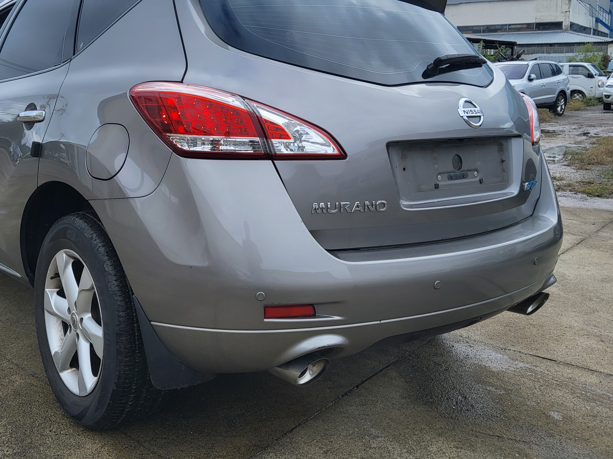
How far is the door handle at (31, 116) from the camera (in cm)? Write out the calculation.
Opposite edges: (17, 117), (45, 115)
Actual size ≈ 9.9 cm
Apparent size = √((45 − 17)² + (117 − 115)²) = 28 px
Focal length ≈ 660 px
Depth = focal length × actual size / apparent size = 660 × 9.9 / 28 = 233.4 cm
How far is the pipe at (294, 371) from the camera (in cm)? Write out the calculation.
Opposite edges: (279, 377), (327, 358)
Actual size ≈ 14.2 cm
Apparent size = √((327 − 279)² + (377 − 358)²) = 52 px
Depth = focal length × actual size / apparent size = 660 × 14.2 / 52 = 180.2 cm
